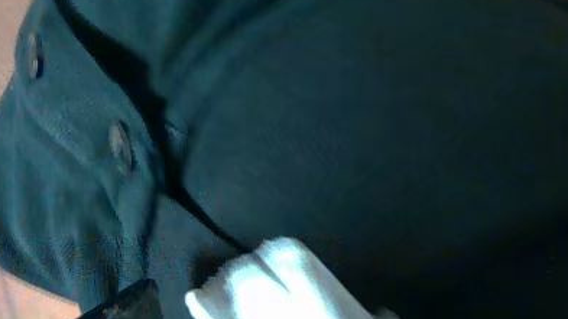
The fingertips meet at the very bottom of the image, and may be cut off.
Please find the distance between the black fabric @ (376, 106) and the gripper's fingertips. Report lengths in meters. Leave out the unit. 0.043
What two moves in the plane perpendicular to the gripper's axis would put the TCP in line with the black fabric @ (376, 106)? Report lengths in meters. right: 0.006, up: 0.041
